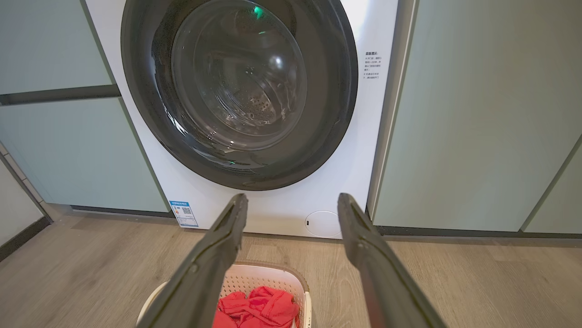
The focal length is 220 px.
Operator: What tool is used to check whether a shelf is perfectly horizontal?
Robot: A spirit level
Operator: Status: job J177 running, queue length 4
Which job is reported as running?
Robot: The running job is J177.
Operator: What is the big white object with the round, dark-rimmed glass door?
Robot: A washing machine
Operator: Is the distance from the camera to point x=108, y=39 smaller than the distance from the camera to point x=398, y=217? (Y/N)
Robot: Y.
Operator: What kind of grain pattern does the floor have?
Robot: Wood
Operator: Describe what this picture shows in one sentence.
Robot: A two-fingered gripper is held above a basket of red cloth on the floor, in front of a white front-loading washing machine set between pale green cabinets.
